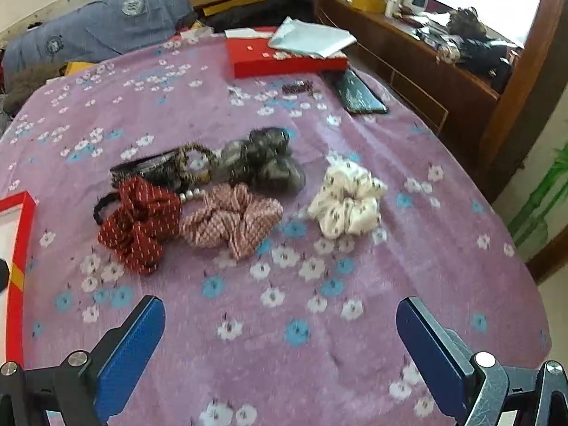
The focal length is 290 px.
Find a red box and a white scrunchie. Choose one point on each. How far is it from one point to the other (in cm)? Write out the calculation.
Red box: pixel (251, 55), depth ≈ 49.4 cm
White scrunchie: pixel (346, 200), depth ≈ 28.6 cm
Gap in the image plane ≈ 32.2 cm
Depth gap = 49.4 − 28.6 = 20.8 cm
Total distance = √(gap in the image plane² + depth gap²) = √(32.2² + 20.8²) = 38.3 cm
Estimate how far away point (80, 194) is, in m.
0.320
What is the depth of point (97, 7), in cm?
107.5
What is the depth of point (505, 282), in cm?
26.0
